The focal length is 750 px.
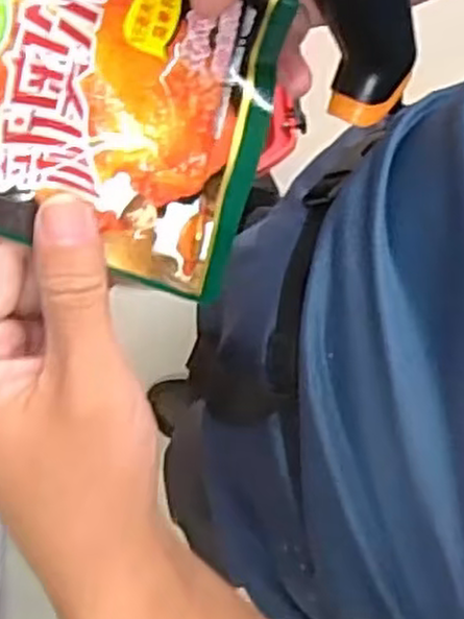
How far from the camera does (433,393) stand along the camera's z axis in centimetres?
26.9

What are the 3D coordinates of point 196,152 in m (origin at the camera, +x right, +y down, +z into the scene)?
(-0.012, -0.055, 0.258)

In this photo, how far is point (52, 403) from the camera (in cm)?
22.8

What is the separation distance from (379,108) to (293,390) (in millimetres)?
134

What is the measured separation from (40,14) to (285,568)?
0.32 m

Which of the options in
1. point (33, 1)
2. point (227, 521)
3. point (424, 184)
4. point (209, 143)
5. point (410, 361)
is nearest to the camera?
point (33, 1)

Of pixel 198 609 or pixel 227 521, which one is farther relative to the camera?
pixel 227 521

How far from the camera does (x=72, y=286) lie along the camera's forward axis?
23.2cm

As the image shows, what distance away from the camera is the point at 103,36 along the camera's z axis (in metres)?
0.24

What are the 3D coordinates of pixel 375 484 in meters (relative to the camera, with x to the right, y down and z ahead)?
(0.052, 0.063, 0.310)

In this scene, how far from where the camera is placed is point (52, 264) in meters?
0.23

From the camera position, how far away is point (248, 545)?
47.5 cm

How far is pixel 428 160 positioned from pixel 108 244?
14.8 centimetres

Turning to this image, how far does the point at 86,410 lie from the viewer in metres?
0.23

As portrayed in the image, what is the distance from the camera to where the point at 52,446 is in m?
0.23

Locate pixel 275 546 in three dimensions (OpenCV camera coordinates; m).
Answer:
(0.020, 0.122, 0.440)

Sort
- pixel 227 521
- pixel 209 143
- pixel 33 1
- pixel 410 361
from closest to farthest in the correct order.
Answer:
pixel 33 1 < pixel 209 143 < pixel 410 361 < pixel 227 521

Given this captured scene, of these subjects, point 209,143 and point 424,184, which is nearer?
point 209,143

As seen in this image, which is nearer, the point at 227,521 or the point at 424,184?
the point at 424,184

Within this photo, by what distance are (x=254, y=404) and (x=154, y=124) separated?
17.7cm

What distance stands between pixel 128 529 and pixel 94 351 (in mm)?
54

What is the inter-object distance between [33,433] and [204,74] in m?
0.13

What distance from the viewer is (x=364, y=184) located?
1.104ft
